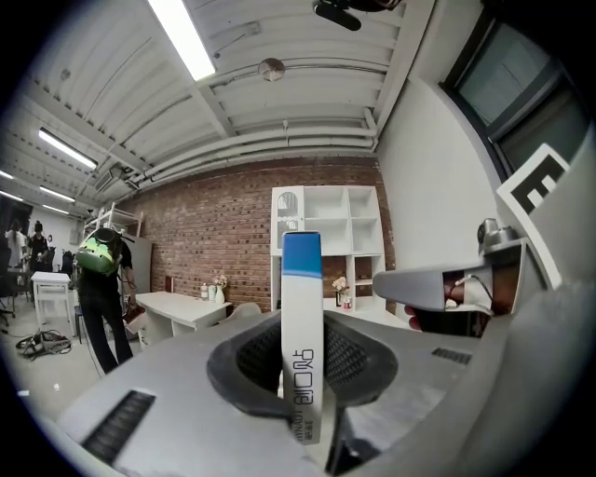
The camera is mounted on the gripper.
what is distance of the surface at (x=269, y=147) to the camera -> Estimated at 1.50 metres.
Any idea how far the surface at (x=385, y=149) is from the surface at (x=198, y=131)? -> 2.51 metres
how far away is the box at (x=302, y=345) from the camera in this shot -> Roughly 0.07 metres from the viewpoint.
